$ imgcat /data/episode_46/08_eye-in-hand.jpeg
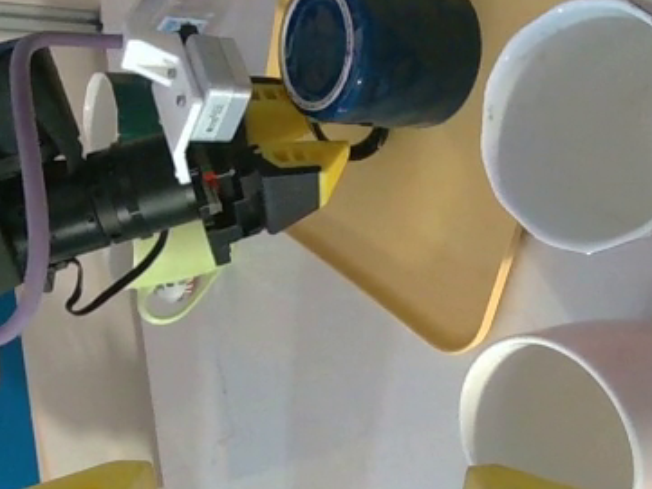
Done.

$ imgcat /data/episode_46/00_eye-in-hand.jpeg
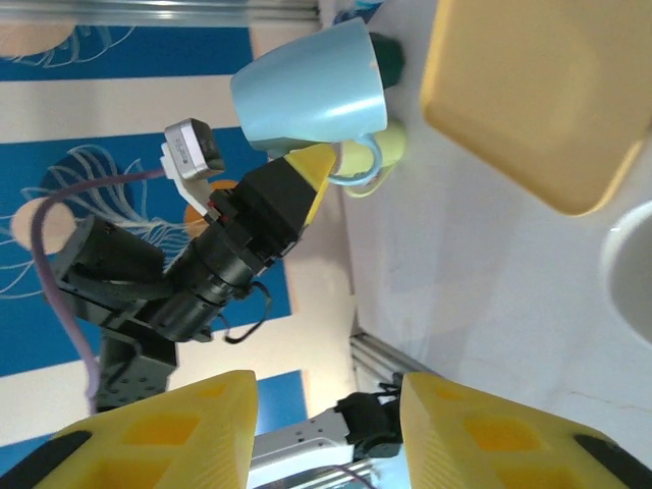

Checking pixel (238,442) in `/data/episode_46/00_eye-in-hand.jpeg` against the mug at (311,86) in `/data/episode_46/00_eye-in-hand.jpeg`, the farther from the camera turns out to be the mug at (311,86) in `/data/episode_46/00_eye-in-hand.jpeg`.
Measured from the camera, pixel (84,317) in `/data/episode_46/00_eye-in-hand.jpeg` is 0.301 m away.
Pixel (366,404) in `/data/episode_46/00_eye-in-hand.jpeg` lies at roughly 0.582 m from the camera.
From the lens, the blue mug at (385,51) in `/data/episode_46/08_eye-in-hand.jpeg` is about 0.368 m away.
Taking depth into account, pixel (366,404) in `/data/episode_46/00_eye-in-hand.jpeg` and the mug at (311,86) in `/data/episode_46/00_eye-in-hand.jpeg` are 0.465 m apart.
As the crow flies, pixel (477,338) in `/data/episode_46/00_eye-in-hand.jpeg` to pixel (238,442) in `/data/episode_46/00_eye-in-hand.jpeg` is 0.466 m.
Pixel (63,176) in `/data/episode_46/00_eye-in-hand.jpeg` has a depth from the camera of 0.734 m.
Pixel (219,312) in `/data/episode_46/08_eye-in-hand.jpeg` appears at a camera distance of 0.700 m.
